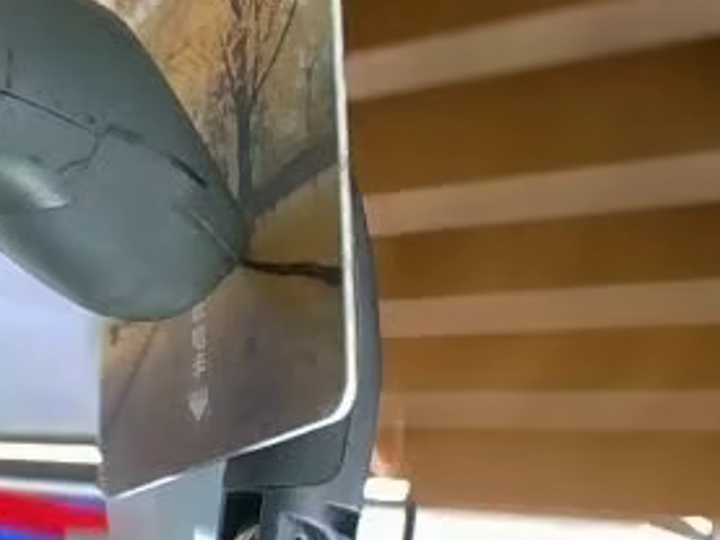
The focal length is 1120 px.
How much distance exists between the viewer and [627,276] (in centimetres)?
20.2

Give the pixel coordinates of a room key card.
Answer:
[230, 146]

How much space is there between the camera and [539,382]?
0.733 ft

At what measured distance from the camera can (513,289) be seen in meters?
0.21

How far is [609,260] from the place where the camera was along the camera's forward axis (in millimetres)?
203
